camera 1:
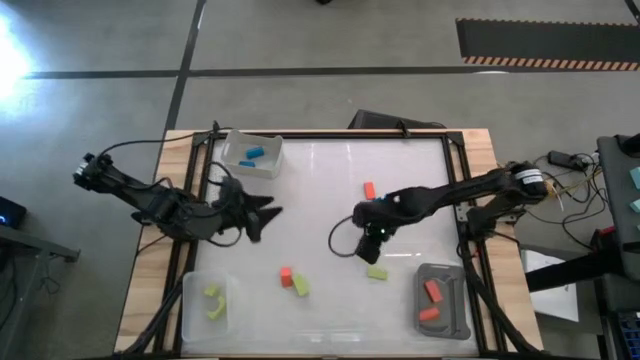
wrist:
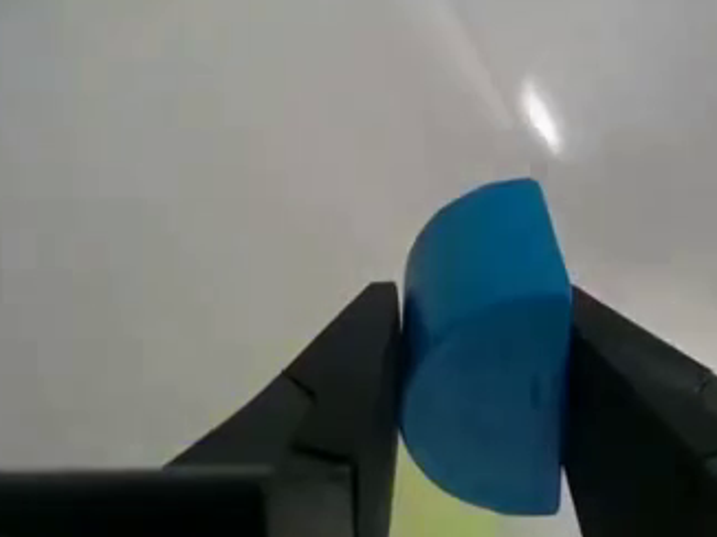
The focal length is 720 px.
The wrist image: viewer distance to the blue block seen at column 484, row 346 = 3.5 inches
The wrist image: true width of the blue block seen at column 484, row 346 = 0.8 inches
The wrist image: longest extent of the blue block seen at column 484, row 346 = 1.8 inches
